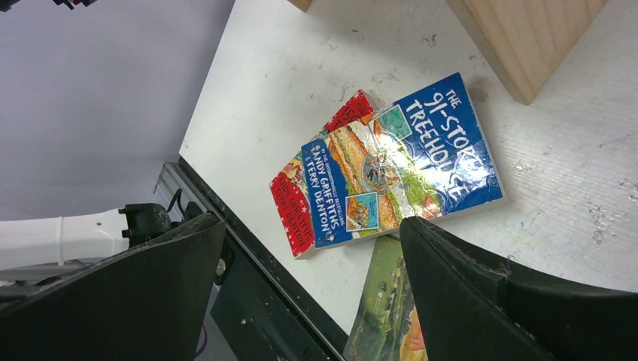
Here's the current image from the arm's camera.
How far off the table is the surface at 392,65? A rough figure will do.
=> 0cm
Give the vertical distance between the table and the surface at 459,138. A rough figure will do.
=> 4cm
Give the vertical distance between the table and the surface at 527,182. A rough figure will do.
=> 0cm
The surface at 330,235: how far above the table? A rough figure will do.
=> 5cm
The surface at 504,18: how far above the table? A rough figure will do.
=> 13cm
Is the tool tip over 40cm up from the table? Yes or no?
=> no
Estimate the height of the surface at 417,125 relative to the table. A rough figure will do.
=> 4cm
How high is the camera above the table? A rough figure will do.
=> 33cm
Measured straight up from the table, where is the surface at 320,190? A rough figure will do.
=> 5cm
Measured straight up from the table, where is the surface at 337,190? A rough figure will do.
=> 5cm
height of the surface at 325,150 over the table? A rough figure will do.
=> 5cm
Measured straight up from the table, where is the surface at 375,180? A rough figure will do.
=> 4cm
